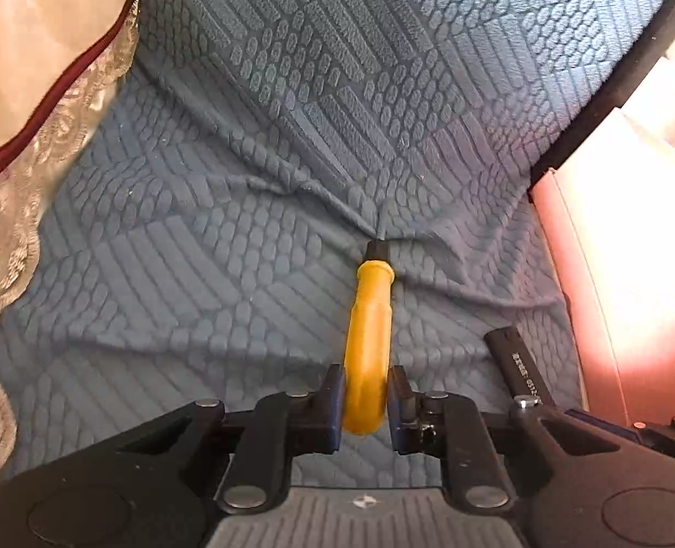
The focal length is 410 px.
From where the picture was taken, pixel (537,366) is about 231 mm away.
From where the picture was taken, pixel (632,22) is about 206 mm away.
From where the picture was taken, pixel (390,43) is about 254 mm away.
